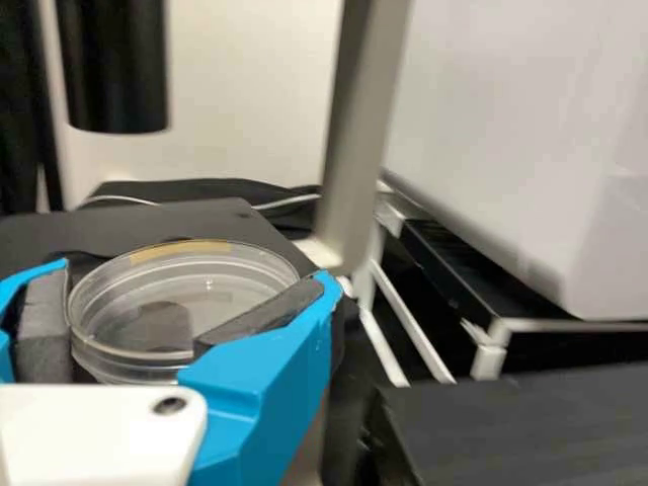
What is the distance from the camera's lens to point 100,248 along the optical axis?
0.801 ft

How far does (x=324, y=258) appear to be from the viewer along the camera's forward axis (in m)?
0.277

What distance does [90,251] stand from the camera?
0.239 meters

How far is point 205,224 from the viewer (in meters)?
0.283

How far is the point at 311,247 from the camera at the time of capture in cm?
28.4

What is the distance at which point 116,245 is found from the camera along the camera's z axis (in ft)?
0.815

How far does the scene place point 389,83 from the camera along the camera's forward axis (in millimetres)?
237

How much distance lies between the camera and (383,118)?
24.5 cm
